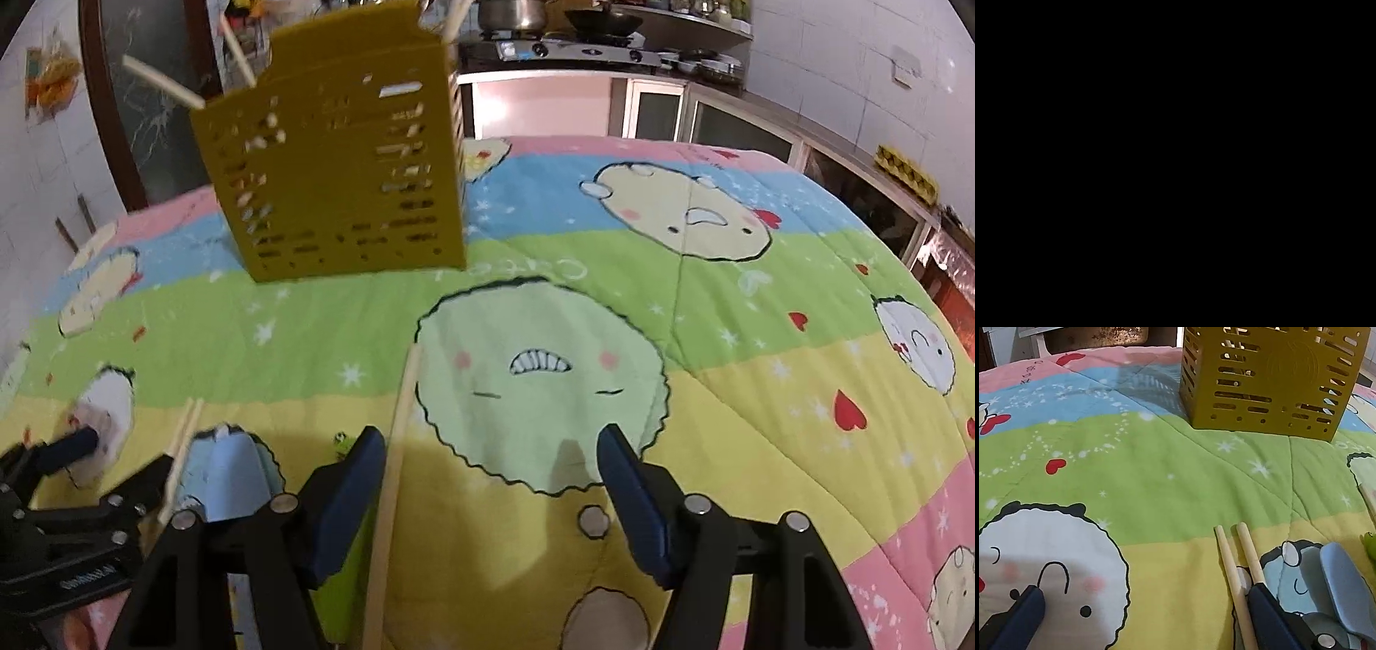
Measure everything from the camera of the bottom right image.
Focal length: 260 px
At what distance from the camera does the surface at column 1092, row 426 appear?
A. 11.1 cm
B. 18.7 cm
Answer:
B.
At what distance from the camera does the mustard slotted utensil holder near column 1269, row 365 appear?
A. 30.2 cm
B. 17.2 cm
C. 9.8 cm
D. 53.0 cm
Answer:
B.
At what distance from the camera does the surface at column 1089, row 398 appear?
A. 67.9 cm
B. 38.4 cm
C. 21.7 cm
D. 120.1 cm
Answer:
C.
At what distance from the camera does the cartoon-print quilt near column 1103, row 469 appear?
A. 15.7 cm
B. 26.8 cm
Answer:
A.
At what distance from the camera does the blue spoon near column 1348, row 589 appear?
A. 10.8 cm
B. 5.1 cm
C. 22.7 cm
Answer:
A.
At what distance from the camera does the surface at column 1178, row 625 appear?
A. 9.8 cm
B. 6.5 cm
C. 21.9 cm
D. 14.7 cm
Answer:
A.
